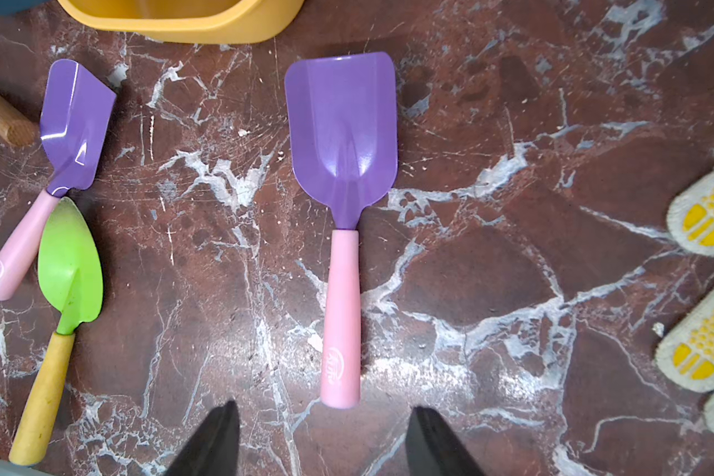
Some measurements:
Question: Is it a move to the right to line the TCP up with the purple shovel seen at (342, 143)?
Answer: yes

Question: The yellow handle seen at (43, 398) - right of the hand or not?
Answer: no

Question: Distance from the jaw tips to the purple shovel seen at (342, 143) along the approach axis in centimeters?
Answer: Measured along the approach axis, the fingertips are short of the purple shovel seen at (342, 143) by 17.0 centimeters.

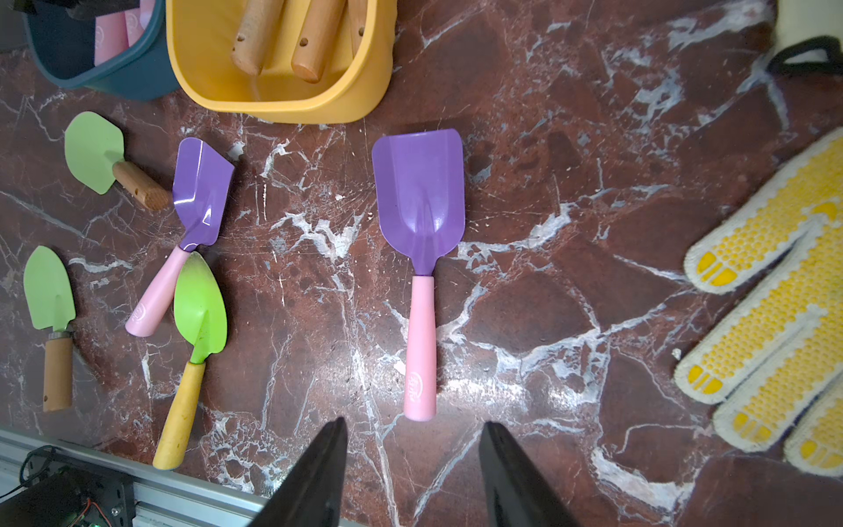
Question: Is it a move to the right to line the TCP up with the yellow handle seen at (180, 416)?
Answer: no

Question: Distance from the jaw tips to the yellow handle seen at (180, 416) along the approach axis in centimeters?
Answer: Measured along the approach axis, the fingertips are short of the yellow handle seen at (180, 416) by 14.3 centimeters.

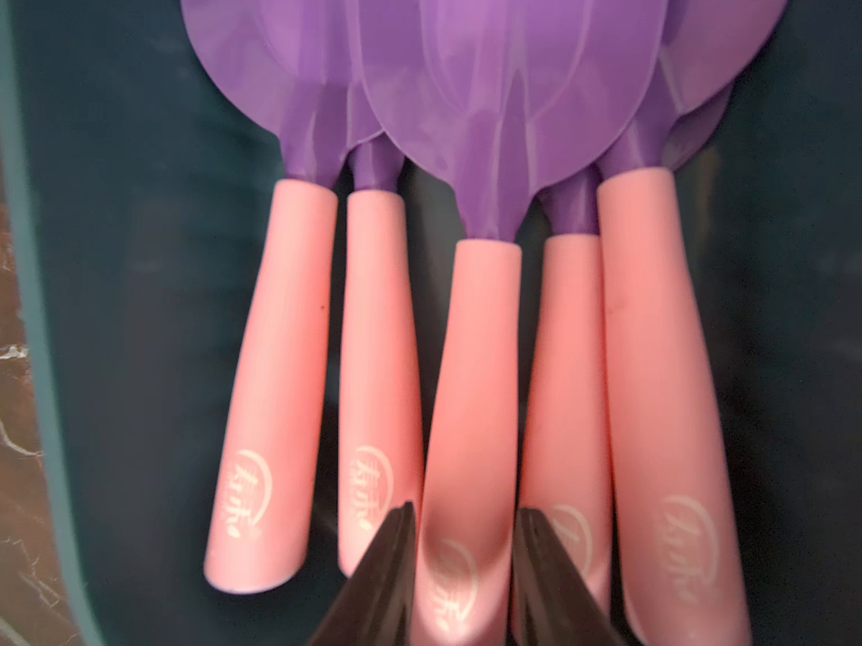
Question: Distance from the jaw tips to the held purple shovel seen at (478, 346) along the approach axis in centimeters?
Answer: Measured along the approach axis, the fingertips are short of the held purple shovel seen at (478, 346) by 1.7 centimeters.

